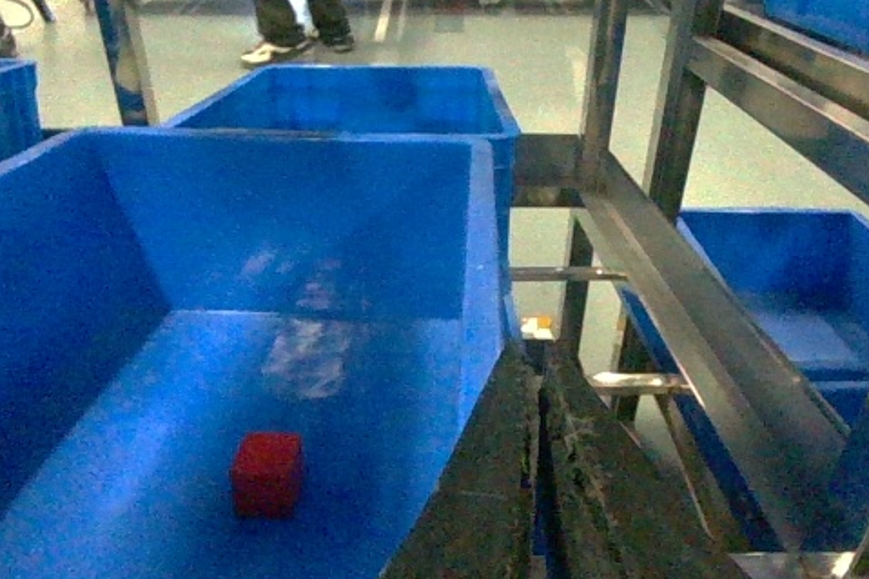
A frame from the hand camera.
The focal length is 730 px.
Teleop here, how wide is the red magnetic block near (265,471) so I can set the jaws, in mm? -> ~40 mm
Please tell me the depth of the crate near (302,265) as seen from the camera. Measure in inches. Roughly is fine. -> ~25 in
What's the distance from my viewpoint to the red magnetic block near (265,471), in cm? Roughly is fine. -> ~42 cm
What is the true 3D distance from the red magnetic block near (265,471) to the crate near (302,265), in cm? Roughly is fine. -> ~24 cm
